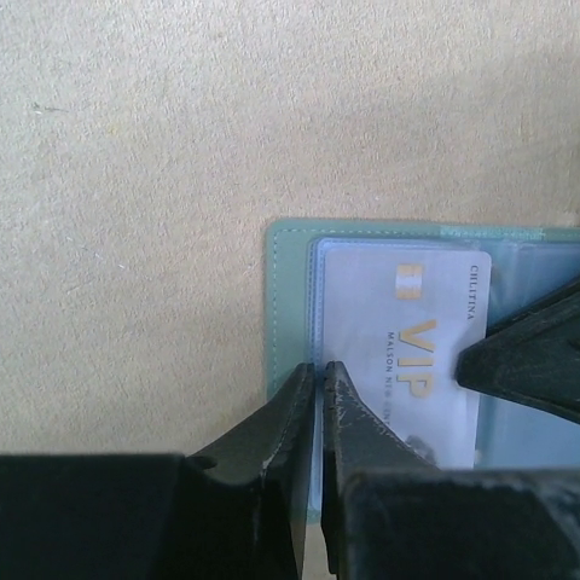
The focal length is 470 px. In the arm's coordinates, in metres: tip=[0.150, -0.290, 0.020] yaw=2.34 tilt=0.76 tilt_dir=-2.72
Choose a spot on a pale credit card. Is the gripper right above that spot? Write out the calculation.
Pale credit card: at (405, 307)
Where the gripper would land: (312, 365)
Gap right in the picture ≈ 0.029 m
Gap up in the picture ≈ 0.020 m
Picture right, in the arm's axes = (cos(yaw), sin(yaw)) = (cos(2.34), sin(2.34)) = (-0.696, 0.718)
Picture up, in the arm's axes = (-sin(yaw), cos(yaw)) = (-0.718, -0.696)
Move = gap right · picture right + gap up · picture up = 0.029 · (-0.696, 0.718) + 0.020 · (-0.718, -0.696) = (-0.035, 0.007) m
Target = tip + move = (0.150, -0.290) + (-0.035, 0.007) = (0.115, -0.283) m
Distance to move = √((-0.035)² + 0.007²) = 0.036 m
Lined up (within 0.02 m)? 0.036 ≥ 0.02, so no
